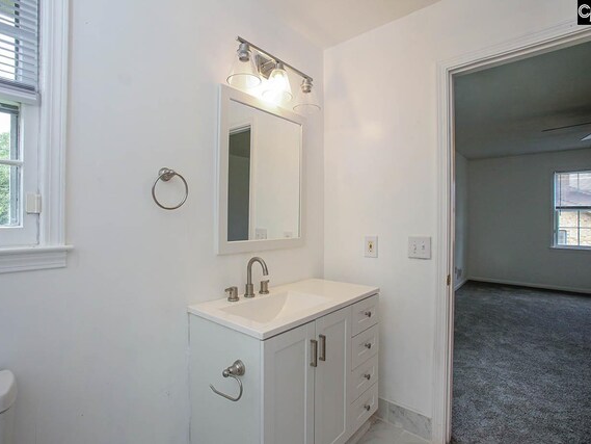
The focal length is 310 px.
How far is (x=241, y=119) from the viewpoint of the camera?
1.59 m

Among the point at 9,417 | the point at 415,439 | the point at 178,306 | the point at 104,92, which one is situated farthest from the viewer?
the point at 415,439

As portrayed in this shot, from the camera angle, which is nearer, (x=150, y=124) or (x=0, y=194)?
(x=0, y=194)

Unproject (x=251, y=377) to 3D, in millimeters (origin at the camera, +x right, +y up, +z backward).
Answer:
(-155, -551, -1089)

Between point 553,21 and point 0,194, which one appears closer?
point 0,194

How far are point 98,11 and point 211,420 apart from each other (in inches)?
63.4

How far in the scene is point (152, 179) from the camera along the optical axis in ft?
4.09

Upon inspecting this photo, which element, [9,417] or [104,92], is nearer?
[9,417]

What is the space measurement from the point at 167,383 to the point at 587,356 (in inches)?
142

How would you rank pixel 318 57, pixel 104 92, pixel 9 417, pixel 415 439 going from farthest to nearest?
pixel 318 57 > pixel 415 439 > pixel 104 92 > pixel 9 417

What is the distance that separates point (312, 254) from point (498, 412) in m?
1.54

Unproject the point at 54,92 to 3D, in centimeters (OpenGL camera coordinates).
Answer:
(-79, 42, -100)

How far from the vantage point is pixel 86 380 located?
1.07m

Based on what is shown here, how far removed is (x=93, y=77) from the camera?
1.09 metres

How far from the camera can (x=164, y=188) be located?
1.29 metres

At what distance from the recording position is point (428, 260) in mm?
1740

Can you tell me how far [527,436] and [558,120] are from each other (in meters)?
3.68

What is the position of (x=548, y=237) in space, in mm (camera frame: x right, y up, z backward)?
(4457, -275, -5489)

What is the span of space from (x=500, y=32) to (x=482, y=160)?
531 cm

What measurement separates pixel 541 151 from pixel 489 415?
5.22 m

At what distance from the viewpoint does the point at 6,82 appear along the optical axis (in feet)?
3.02

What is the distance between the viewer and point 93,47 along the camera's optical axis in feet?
3.58

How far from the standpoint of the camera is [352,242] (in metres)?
2.05
